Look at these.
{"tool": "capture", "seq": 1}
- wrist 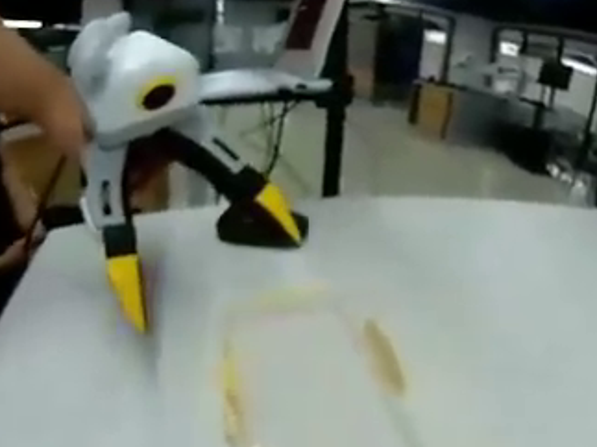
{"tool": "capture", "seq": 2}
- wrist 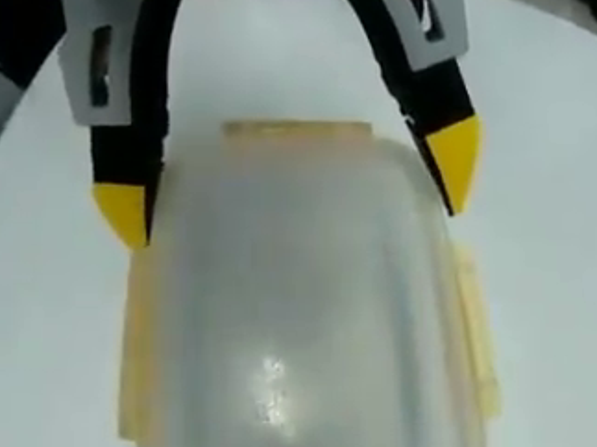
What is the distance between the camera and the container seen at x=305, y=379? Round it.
14 cm
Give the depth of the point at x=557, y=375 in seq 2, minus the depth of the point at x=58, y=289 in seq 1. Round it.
-16 cm
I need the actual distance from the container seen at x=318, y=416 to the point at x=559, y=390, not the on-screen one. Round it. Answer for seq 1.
19 cm
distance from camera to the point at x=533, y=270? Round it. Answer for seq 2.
21 cm
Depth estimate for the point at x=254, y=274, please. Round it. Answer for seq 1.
36 cm
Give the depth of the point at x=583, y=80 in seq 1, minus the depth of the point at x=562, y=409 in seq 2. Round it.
368 cm
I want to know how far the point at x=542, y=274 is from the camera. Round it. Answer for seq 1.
40 cm
